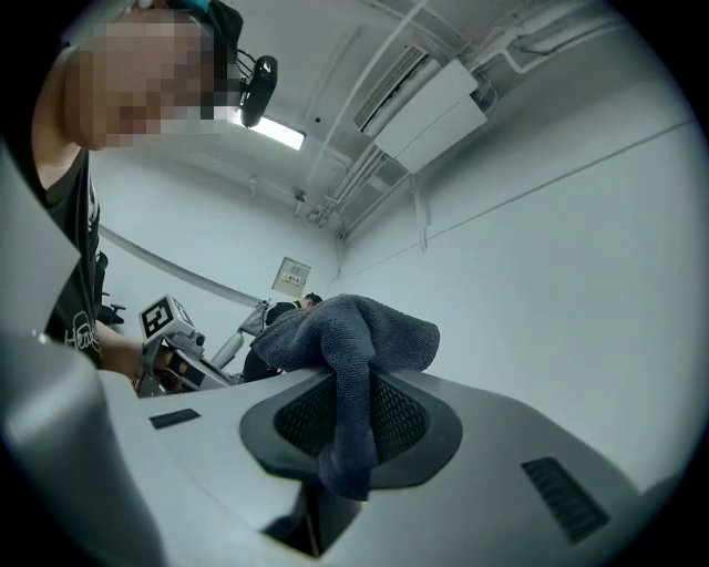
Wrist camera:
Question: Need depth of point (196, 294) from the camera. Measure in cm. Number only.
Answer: 190.0

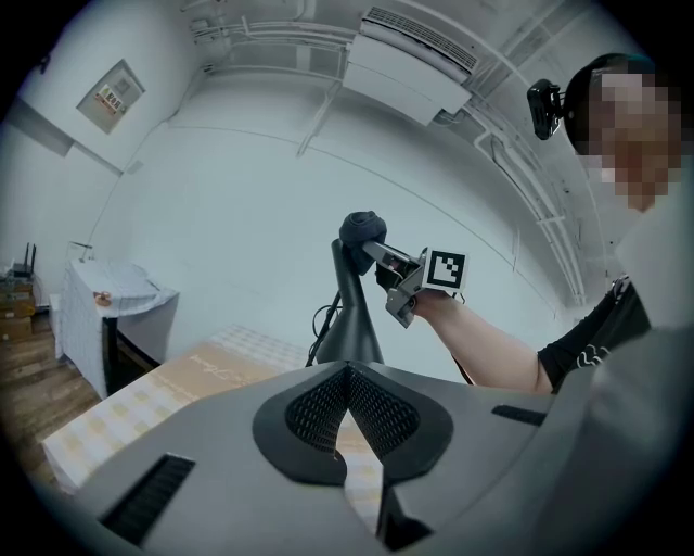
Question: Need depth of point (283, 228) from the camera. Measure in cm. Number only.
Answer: 104.2

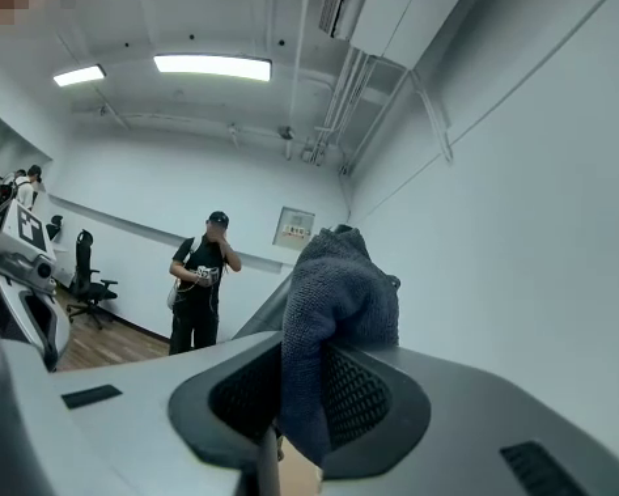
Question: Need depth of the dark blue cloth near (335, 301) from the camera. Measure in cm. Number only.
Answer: 9.9

